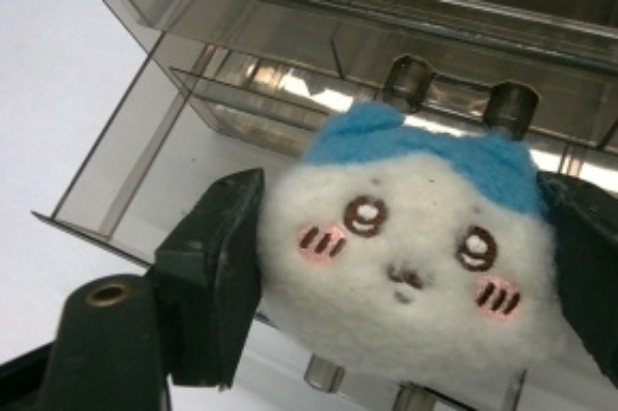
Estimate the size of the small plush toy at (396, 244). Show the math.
True size ≈ 4.8 cm
Opposite edges: (262, 259), (549, 228)
Size in pixels = √((549 − 262)² + (259 − 228)²) = 289 px
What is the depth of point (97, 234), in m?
0.158
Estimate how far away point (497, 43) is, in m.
0.098
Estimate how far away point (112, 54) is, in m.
0.255
